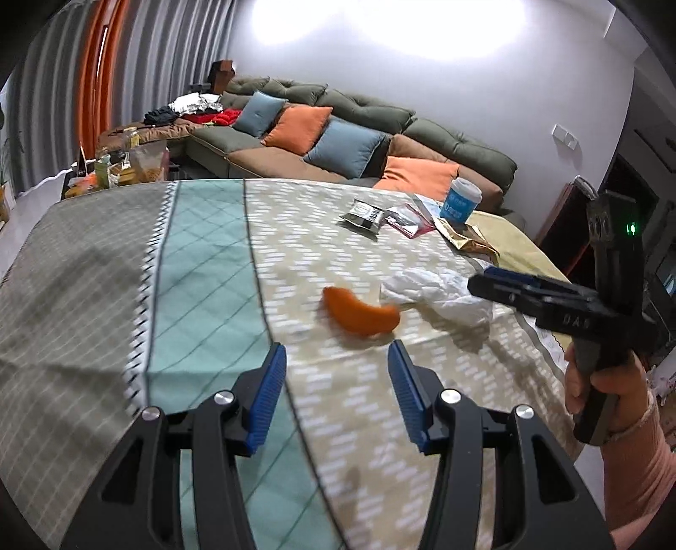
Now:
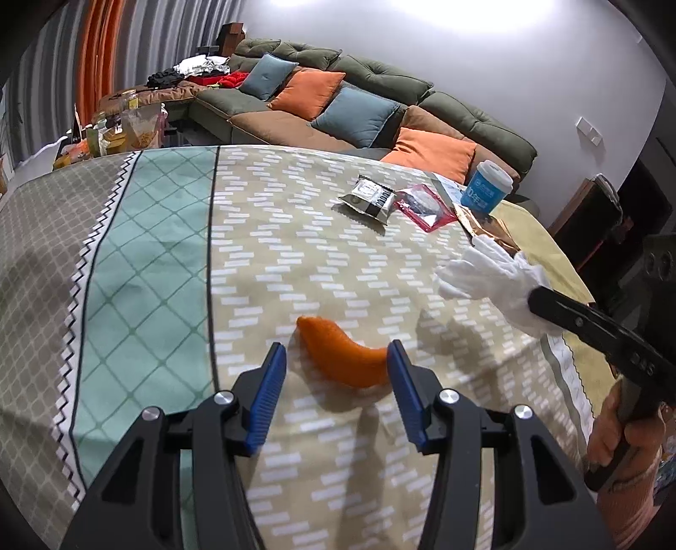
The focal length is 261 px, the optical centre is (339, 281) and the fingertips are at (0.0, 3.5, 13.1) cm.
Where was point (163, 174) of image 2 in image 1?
[204, 199]
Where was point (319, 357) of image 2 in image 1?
[339, 312]
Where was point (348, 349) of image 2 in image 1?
[360, 306]
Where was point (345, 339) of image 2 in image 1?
[357, 300]
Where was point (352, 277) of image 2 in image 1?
[356, 268]
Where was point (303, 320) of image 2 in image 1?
[327, 288]
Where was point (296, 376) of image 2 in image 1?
[322, 327]
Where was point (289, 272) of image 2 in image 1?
[311, 264]
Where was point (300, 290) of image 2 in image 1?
[321, 275]
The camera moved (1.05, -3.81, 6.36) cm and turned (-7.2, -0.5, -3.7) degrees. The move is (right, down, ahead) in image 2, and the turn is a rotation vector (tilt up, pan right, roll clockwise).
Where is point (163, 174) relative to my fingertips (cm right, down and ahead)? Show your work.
Same point in image 1: (204, 199)
Lens distortion: too large to triangulate
Estimated depth: about 17.1 cm
Right of the camera: about -15.0 cm
Down from the camera: about -9.1 cm
From the fingertips = (right, down, depth) - fingertips = (-15.0, -9.1, 17.1) - (0.0, 3.5, 13.1) = (-15.0, -12.6, 4.0) cm
Is that point where the fingertips would close? no
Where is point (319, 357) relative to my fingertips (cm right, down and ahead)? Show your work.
Same point in image 1: (339, 312)
Lens distortion: small
Without the rotation = (339, 312) rotated by (7.2, 0.5, 3.7) degrees = (340, 279)
Shift in y = 279 - 357 = -78 px
Pixels from centre = 279 - 281 = -2 px
Depth = (focal length * move down - pixels from centre * move ahead) / shift = (261 * (-3.81) - (-2) * 6.36) / (-78) = (-994.41 - (-12.72)) / (-78) = -981.69 / (-78) = 12.6 cm
Right of the camera = (x - centre x) * depth / focal length = (319 - 339) * 12.6 / 261 = -1.0 cm
Down from the camera = (y - centre y) * depth / focal length = (357 - 281) * 12.6 / 261 = 3.7 cm
From the fingertips = (right, down, depth) - fingertips = (-1.0, 3.7, 12.6) - (0.0, 3.5, 13.1) = (-1.0, 0.2, -0.5) cm
Is that point where the fingertips would close? yes
